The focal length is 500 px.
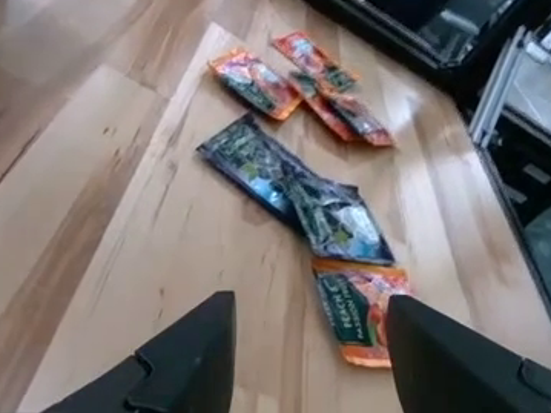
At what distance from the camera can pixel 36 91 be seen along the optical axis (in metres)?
0.244

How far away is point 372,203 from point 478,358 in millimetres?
275

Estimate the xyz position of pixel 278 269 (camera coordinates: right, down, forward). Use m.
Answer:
(0.002, 0.032, 0.246)

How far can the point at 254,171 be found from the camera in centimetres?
28.7

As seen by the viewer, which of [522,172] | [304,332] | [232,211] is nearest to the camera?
[304,332]

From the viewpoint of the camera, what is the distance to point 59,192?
208 millimetres

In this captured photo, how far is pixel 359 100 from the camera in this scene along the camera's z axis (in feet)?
1.546

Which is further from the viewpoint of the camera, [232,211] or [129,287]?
[232,211]

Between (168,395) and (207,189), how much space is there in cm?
20.5

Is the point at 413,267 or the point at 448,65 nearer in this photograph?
the point at 413,267

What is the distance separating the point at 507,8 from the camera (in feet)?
1.961

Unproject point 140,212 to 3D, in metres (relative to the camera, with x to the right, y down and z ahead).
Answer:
(-0.061, 0.003, 0.225)

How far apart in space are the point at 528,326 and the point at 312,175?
0.188 m

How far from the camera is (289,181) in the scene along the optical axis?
0.294 m

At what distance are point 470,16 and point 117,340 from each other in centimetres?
62.0

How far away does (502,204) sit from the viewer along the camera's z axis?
483mm

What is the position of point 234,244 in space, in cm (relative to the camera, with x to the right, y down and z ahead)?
(-2.0, 1.9, 24.3)

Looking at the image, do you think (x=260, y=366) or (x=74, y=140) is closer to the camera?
(x=260, y=366)

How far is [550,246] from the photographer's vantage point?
8.309 ft

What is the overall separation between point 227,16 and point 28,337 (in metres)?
0.351

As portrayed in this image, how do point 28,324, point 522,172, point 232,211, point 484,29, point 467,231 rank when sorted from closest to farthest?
point 28,324 → point 232,211 → point 467,231 → point 484,29 → point 522,172

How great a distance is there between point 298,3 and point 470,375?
22.38 inches

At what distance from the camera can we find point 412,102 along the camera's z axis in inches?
21.77
